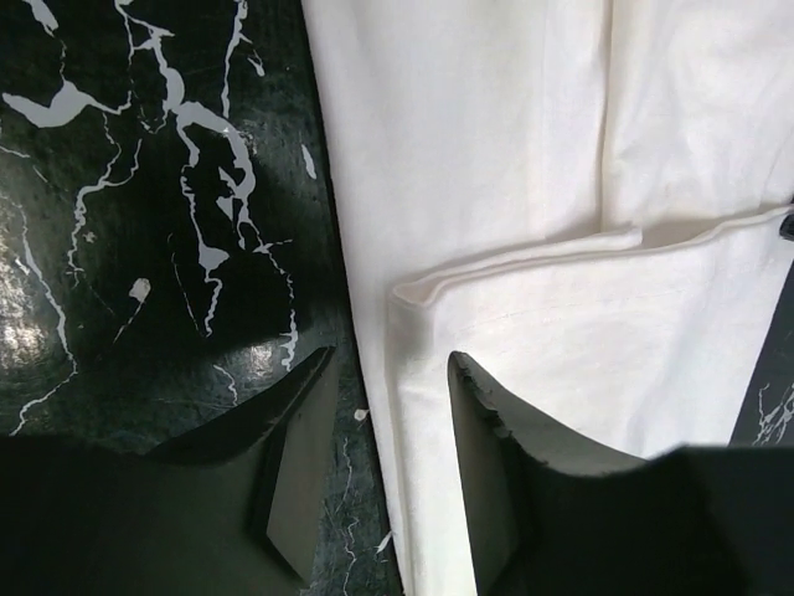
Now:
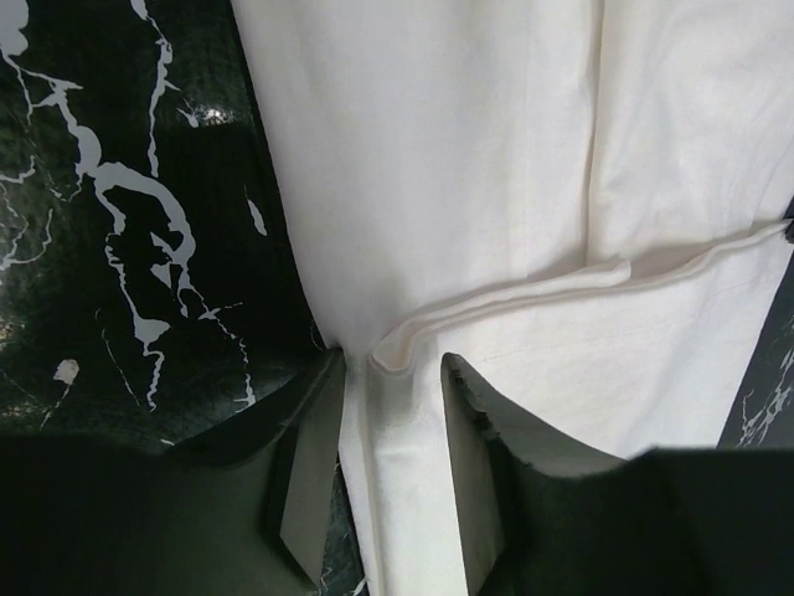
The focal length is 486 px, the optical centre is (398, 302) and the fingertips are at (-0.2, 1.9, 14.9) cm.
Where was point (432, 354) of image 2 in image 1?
[453, 304]
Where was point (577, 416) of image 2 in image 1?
[594, 379]
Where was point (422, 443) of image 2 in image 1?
[442, 391]
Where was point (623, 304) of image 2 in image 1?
[635, 267]
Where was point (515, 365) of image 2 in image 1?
[534, 324]
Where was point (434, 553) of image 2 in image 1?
[457, 508]
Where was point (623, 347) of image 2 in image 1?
[636, 310]
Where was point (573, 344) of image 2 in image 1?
[589, 304]
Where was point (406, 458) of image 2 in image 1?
[428, 401]
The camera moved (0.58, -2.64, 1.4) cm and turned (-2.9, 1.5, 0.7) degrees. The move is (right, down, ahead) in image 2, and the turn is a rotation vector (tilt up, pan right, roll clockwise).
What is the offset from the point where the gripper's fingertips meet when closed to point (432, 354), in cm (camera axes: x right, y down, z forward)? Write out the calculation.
Same point in image 1: (453, 304)
Lens distortion: small
Corrected for the turn = (453, 304) rotated by (2.9, -1.5, -0.7) degrees = (440, 279)
Disparity in y = 279 - 354 = -75 px
Pixels from centre = 279 - 302 = -23 px
Depth = (focal length × move down - pixels from centre × move ahead) / disparity = (486 × (-2.64) - (-23) × 1.4) / (-75) = (-1283.04 - (-32.2)) / (-75) = -1250.84 / (-75) = 16.7 cm
Right of the camera = (x - centre x) × depth / focal length = (432 - 398) × 16.7 / 486 = 1.2 cm
Down from the camera = (y - centre y) × depth / focal length = (354 - 302) × 16.7 / 486 = 1.8 cm
From the fingertips = (right, down, depth) - fingertips = (1.2, 1.8, 16.7) - (-0.2, 1.9, 14.9) = (1.4, -0.1, 1.8) cm
If I closed now, would that point be between the fingertips? maybe
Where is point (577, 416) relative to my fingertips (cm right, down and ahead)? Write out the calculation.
Same point in image 1: (594, 379)
Lens distortion: small
Corrected for the turn = (594, 379) rotated by (2.9, -1.5, -0.7) degrees = (579, 351)
Disparity in y = 351 - 416 = -65 px
Pixels from centre = 351 - 302 = 49 px
Depth = (focal length × move down - pixels from centre × move ahead) / disparity = (486 × (-2.64) - 49 × 1.4) / (-65) = (-1283.04 - 68.6) / (-65) = -1351.64 / (-65) = 20.8 cm
Right of the camera = (x - centre x) × depth / focal length = (577 - 398) × 20.8 / 486 = 7.7 cm
Down from the camera = (y - centre y) × depth / focal length = (416 - 302) × 20.8 / 486 = 4.9 cm
From the fingertips = (right, down, depth) - fingertips = (7.7, 4.9, 20.8) - (-0.2, 1.9, 14.9) = (7.9, 3.0, 5.9) cm
If I closed now, would that point be between the fingertips? no
